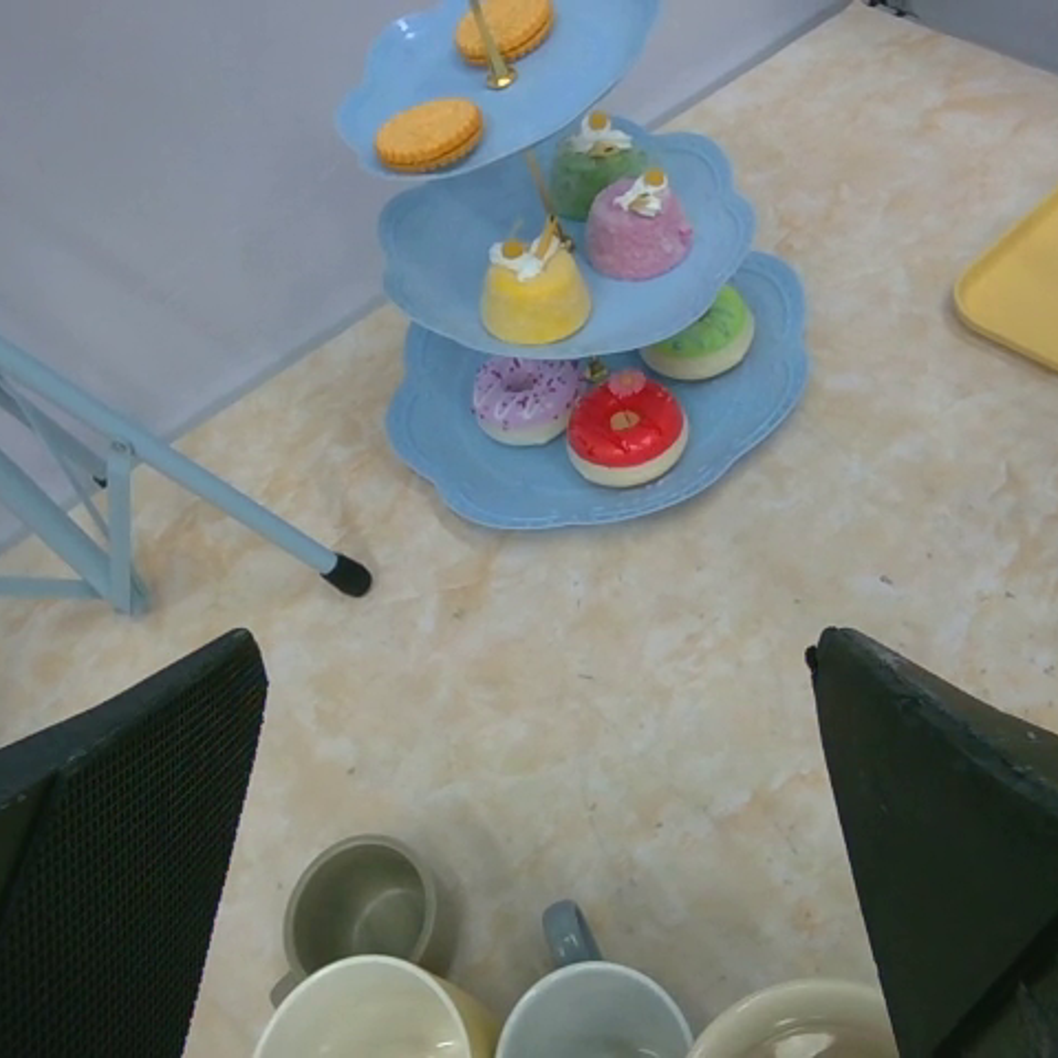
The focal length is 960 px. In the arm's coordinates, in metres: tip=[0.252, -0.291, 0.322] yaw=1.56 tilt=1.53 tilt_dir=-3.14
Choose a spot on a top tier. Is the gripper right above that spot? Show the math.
Top tier: pixel (583, 56)
Spot straight below the gripper: (718, 1027)
Error right in the picture: about -0.001 m
Error up in the picture: about 0.350 m
Picture right, in the arm's axes = (cos(yaw), sin(yaw)) = (cos(1.56), sin(1.56)) = (0.011, 1.000)
Picture up, in the arm's axes = (-sin(yaw), cos(yaw)) = (-1.000, 0.011)
Move = error right * picture right + error up * picture up = -0.001 * (0.011, 1.000) + 0.350 * (-1.000, 0.011) = (-0.350, 0.003) m
Target = tip + move = (0.252, -0.291) + (-0.350, 0.003) = (-0.098, -0.288) m
Distance to move = sqrt((-0.350)^2 + 0.003^2) = 0.350 m
Lined up (within 0.02 m)? 0.350 >= 0.02, so no
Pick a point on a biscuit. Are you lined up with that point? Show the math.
Biscuit: pixel (428, 133)
Spot straight below the gripper: (718, 1027)
Error right in the picture: about -0.068 m
Error up in the picture: about 0.308 m
Picture right, in the arm's axes = (cos(yaw), sin(yaw)) = (cos(1.56), sin(1.56)) = (0.011, 1.000)
Picture up, in the arm's axes = (-sin(yaw), cos(yaw)) = (-1.000, 0.011)
Move = error right * picture right + error up * picture up = -0.068 * (0.011, 1.000) + 0.308 * (-1.000, 0.011) = (-0.309, -0.065) m
Target = tip + move = (0.252, -0.291) + (-0.309, -0.065) = (-0.057, -0.356) m
Distance to move = sqrt((-0.309)^2 + (-0.065)^2) = 0.316 m
Lined up (within 0.02 m)? 0.316 >= 0.02, so no
